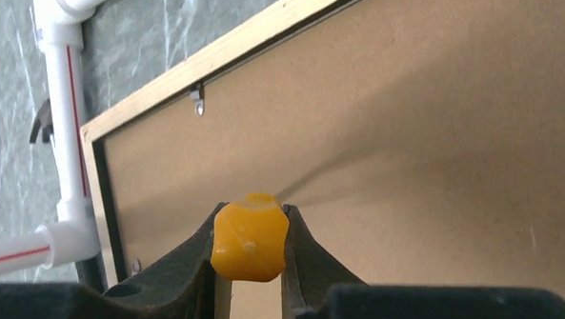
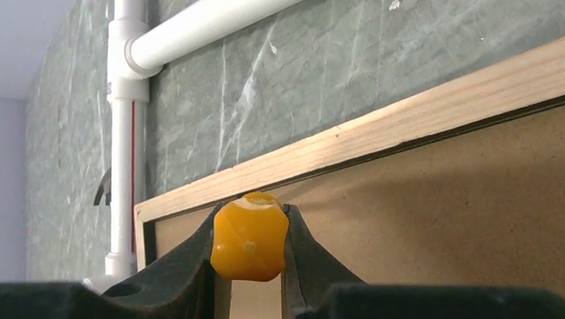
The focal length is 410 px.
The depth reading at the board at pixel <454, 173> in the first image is 157mm.
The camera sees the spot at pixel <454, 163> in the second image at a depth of 137mm.
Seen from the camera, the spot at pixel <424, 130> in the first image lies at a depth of 163mm.
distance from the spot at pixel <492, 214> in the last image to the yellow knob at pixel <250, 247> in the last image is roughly 79mm
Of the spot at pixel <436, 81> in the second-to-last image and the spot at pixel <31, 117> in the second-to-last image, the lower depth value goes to the spot at pixel <436, 81> in the second-to-last image.
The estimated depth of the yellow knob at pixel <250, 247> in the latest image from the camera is 94mm.
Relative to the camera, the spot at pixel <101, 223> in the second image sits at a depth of 435mm.
